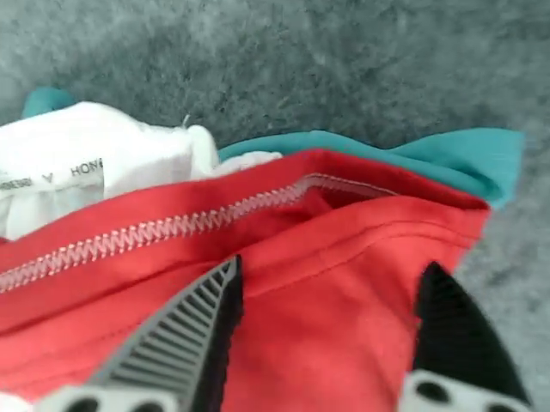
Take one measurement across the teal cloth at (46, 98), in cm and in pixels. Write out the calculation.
Physical size ≈ 2.1 cm
Edges: (24, 105), (68, 93)
Size in pixels = √((68 - 24)² + (105 - 93)²) = 46 px
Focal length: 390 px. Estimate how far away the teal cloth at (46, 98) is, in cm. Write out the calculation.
Distance from the camera = focal length × physical size / size in pixels = 390 × 2.1 / 46 = 17.8 cm
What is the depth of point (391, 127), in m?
0.160
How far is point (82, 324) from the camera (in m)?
0.109
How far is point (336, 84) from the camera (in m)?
0.159
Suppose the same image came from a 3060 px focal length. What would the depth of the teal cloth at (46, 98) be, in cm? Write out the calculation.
Distance from the camera = focal length × physical size / size in pixels = 3060 × 2.1 / 46 = 139.7 cm
